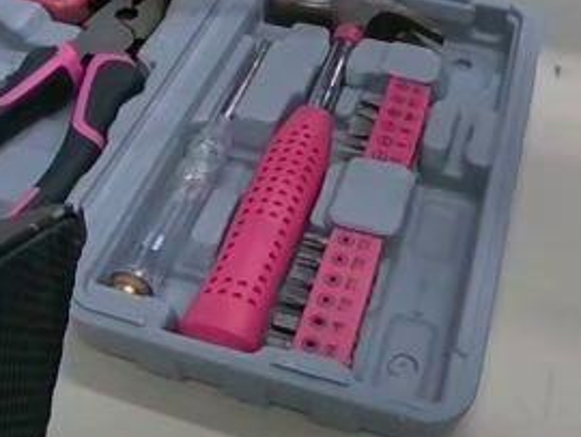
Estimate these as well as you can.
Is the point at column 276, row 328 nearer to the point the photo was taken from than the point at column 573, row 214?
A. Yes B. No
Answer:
A. Yes
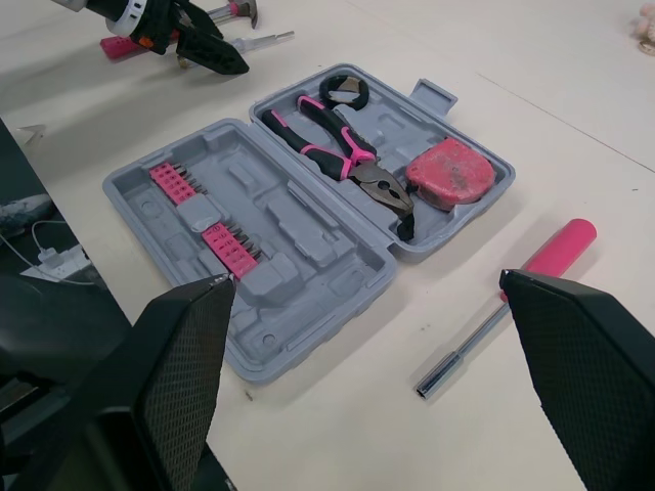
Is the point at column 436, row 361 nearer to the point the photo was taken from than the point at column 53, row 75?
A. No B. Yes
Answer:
B. Yes
